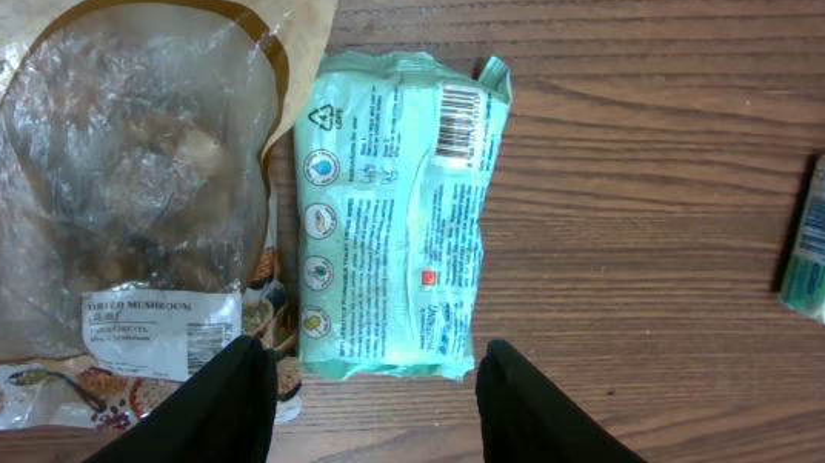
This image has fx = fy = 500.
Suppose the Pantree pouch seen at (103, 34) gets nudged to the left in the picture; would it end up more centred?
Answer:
No
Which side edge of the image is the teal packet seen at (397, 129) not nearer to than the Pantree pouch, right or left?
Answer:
Left
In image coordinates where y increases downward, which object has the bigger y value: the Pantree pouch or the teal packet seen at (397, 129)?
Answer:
The teal packet
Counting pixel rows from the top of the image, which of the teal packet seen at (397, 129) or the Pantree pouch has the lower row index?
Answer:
The Pantree pouch
